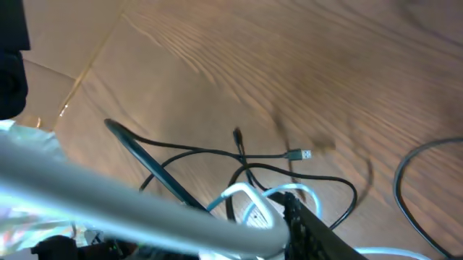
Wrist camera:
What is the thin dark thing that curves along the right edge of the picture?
A black cable
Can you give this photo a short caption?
Gripper among loose cables on a wooden surface
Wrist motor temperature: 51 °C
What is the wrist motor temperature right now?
51 °C
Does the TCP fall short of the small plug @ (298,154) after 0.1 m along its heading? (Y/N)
Y
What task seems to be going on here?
The gripper seems to be picking up or sorting cables on a wooden surface.
